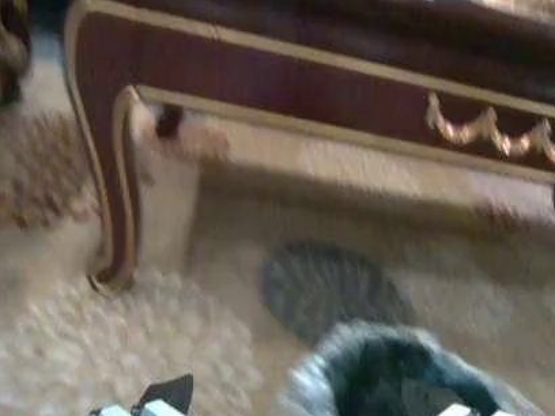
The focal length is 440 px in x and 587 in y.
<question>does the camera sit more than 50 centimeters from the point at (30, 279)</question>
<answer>Yes.</answer>
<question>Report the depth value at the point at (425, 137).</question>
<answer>81.7 centimeters.</answer>
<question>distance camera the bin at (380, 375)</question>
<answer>49.9 centimeters.</answer>
